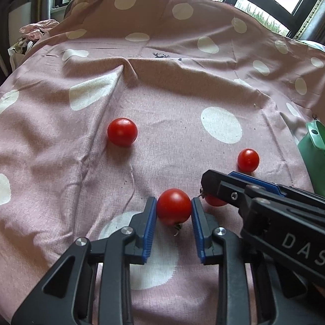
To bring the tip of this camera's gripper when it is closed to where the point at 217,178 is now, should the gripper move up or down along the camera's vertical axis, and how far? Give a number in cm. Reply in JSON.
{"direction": "up", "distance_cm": 2.4}

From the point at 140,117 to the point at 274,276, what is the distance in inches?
7.40

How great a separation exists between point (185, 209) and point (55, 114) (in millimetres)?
179

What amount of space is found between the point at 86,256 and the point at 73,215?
0.118 feet

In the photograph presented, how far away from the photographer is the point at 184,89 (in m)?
0.216

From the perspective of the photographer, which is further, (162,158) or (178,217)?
(162,158)

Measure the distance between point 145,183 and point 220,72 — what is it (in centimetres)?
30.5

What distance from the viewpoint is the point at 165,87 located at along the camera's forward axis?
21.2 centimetres

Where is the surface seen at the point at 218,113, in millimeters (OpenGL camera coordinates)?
(83, 75, -212)

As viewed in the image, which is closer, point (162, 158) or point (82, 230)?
point (82, 230)

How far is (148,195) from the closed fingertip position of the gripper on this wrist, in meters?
0.025

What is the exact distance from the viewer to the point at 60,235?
0.073 meters

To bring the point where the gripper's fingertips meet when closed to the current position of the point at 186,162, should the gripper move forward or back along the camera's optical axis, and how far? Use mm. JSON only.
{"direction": "forward", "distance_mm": 29}

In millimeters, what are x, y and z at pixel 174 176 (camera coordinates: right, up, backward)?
(11, -14, -148)

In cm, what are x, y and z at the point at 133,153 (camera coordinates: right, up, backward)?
(-2.9, 0.9, -15.1)

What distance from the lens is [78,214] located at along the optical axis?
92mm

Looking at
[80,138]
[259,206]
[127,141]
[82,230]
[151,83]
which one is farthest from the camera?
[151,83]

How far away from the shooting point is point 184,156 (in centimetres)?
16.2

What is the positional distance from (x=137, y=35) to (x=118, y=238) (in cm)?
47.2

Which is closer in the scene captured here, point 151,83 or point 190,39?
point 151,83

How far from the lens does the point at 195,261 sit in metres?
0.110

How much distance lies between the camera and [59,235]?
0.240 ft

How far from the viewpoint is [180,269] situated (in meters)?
0.103

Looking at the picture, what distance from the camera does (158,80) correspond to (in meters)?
0.208

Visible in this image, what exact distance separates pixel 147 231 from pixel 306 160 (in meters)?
0.239

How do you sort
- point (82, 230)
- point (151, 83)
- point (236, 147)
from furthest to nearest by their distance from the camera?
1. point (151, 83)
2. point (236, 147)
3. point (82, 230)

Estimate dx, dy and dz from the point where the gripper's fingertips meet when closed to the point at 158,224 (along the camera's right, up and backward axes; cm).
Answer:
(-1.5, -1.6, 0.8)
